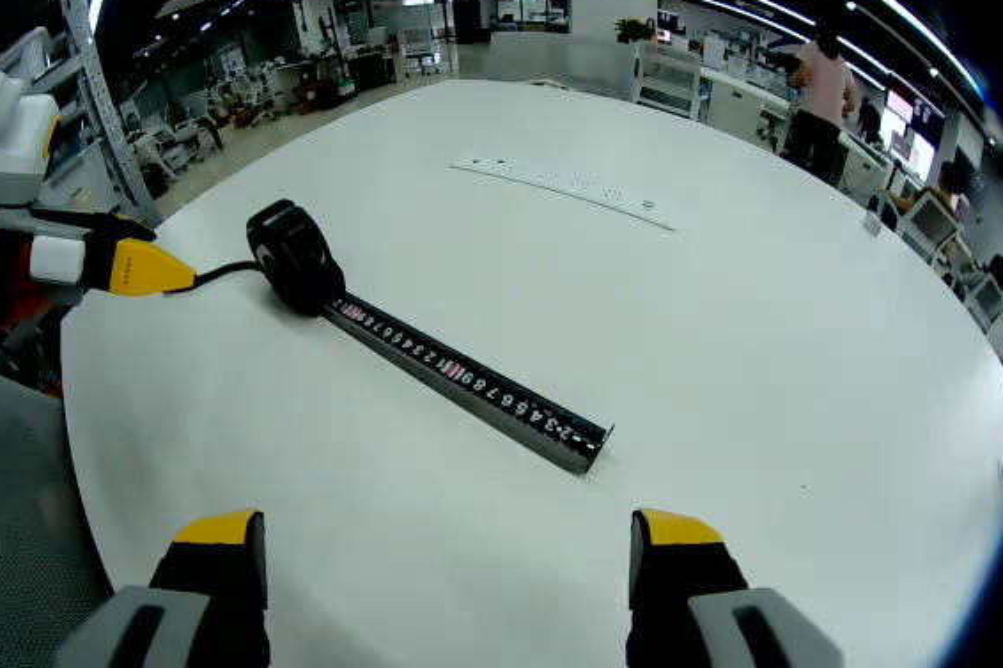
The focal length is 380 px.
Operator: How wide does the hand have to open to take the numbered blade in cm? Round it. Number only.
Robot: 3
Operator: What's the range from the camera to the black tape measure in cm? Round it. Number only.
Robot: 26
